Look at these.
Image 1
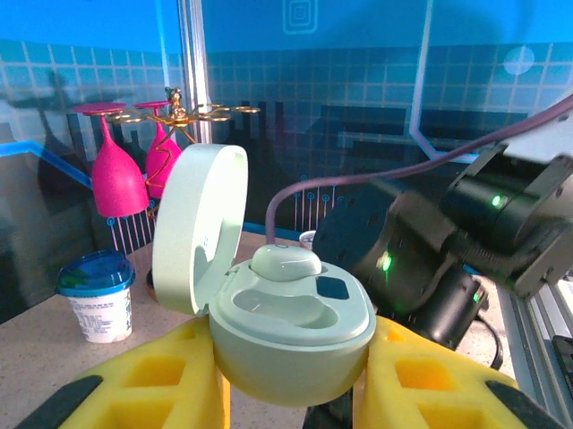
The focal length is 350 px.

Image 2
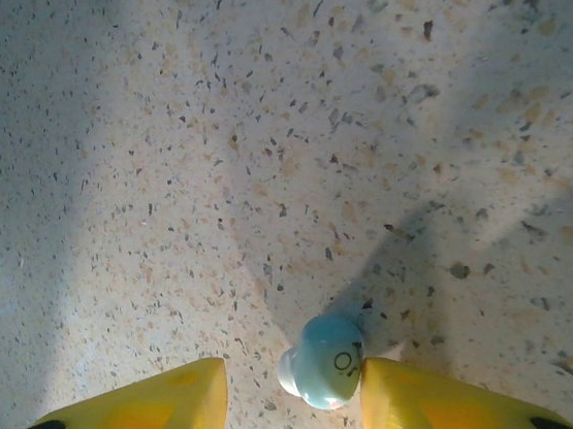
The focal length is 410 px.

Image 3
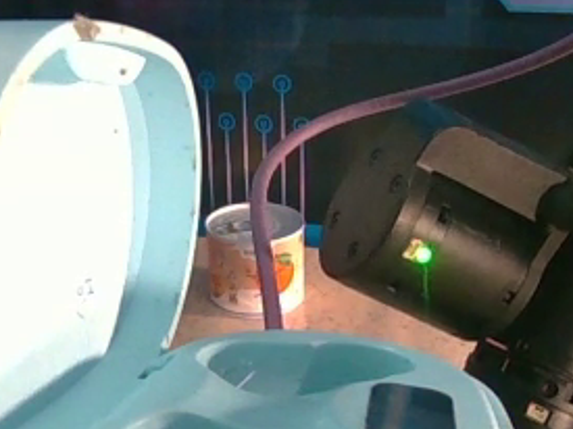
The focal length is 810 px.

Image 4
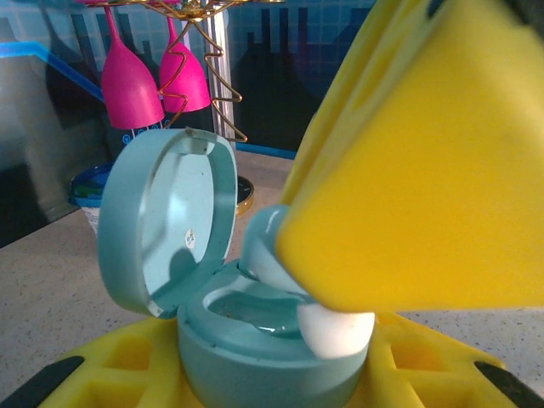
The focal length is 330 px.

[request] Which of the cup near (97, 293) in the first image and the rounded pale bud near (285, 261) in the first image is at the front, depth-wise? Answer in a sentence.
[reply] Comparing how far the cup near (97, 293) in the first image and the rounded pale bud near (285, 261) in the first image are from the camera, the nearer is the rounded pale bud.
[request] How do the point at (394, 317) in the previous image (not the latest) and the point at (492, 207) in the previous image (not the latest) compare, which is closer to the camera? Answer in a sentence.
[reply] Comparing the point at (394, 317) in the previous image (not the latest) and the point at (492, 207) in the previous image (not the latest), the smaller distance from the camera belongs to the point at (492, 207) in the previous image (not the latest).
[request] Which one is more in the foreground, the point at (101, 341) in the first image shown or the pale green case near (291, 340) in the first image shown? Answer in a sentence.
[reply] Out of the point at (101, 341) in the first image shown and the pale green case near (291, 340) in the first image shown, closest to the camera is the pale green case near (291, 340) in the first image shown.
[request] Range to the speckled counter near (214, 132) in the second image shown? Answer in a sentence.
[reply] The range from the camera to the speckled counter near (214, 132) in the second image shown is 12.0 centimeters.
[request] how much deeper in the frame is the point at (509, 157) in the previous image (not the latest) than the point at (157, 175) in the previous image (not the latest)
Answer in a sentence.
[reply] Subtracting the depth of the point at (157, 175) in the previous image (not the latest) from that of the point at (509, 157) in the previous image (not the latest) gives 16.0 centimeters.
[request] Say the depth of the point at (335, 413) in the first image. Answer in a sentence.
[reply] The point at (335, 413) in the first image sits 19.8 centimeters from the camera.
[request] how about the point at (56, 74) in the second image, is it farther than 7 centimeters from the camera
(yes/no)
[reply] Yes
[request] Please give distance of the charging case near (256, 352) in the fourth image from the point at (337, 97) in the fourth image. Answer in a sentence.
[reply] The segment joining the charging case near (256, 352) in the fourth image and the point at (337, 97) in the fourth image has a length of 4.9 centimeters.
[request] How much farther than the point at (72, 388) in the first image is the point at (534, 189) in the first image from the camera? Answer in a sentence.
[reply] Taking the point at (72, 388) in the first image as the reference, the point at (534, 189) in the first image is farther away by 15.1 centimeters.
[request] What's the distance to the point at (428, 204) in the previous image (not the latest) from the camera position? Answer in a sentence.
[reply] Along the camera's viewing axis, the point at (428, 204) in the previous image (not the latest) is 25.7 centimeters out.
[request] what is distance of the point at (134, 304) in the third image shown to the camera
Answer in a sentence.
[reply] The camera is separated from the point at (134, 304) in the third image shown by 10.3 centimeters.
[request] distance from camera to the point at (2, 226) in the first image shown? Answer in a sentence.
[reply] The distance from the camera to the point at (2, 226) in the first image shown is 51.5 centimeters.
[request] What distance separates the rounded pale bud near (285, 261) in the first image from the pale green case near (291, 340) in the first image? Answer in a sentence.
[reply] The direct distance between the rounded pale bud near (285, 261) in the first image and the pale green case near (291, 340) in the first image works out to 2.9 centimeters.
